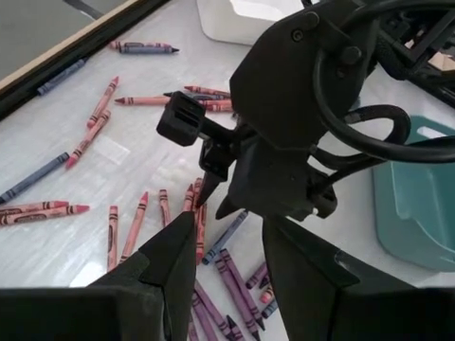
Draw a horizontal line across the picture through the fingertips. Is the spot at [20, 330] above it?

No.

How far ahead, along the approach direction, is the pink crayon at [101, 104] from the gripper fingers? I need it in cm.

Around 30.0 cm.

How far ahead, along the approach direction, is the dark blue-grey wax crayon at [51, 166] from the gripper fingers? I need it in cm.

Around 22.1 cm.

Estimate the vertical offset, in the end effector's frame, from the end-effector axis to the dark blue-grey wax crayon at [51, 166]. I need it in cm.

Down: 5.2 cm.

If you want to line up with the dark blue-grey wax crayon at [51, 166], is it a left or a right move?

Left.

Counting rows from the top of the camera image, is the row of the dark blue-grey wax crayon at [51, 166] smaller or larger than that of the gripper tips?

Smaller.

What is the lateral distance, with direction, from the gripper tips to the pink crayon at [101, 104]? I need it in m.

Left: 0.138 m.

